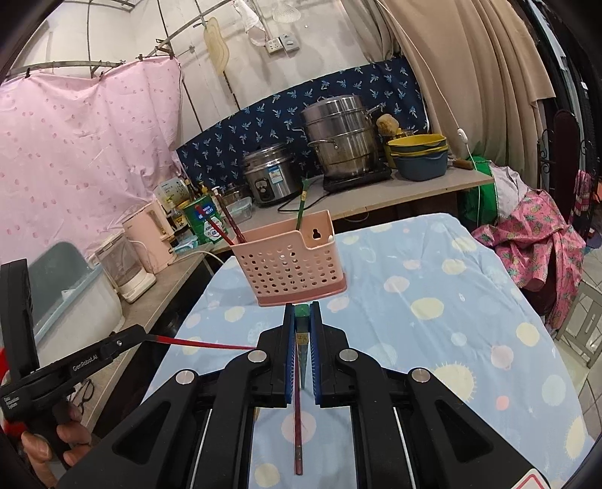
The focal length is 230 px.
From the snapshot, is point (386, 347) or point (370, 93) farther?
point (370, 93)

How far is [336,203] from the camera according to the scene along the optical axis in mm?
799

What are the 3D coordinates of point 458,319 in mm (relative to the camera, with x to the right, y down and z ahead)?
(230, 98, 280)

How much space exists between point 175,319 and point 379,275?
0.681 meters

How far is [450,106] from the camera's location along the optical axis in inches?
31.04

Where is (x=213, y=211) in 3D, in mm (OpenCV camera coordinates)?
(-351, -163, 859)

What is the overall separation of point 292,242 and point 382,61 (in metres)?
1.156

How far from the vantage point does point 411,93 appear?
2.823 ft

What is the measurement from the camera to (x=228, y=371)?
65 mm

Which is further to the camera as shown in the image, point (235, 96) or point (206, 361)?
point (235, 96)

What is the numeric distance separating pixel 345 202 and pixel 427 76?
0.806 meters

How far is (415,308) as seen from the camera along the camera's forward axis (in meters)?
0.332

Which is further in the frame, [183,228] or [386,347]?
[183,228]

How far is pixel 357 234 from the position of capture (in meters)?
0.606

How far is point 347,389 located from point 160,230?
2.989 ft

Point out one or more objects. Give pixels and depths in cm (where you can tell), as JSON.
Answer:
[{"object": "dark red chopstick", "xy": [298, 425], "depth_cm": 23.3}, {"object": "holder", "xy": [290, 263], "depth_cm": 41.2}, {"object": "green chopstick", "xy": [302, 340]}]

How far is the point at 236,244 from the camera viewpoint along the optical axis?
43.5cm

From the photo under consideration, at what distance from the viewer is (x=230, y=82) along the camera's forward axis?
42.43 inches
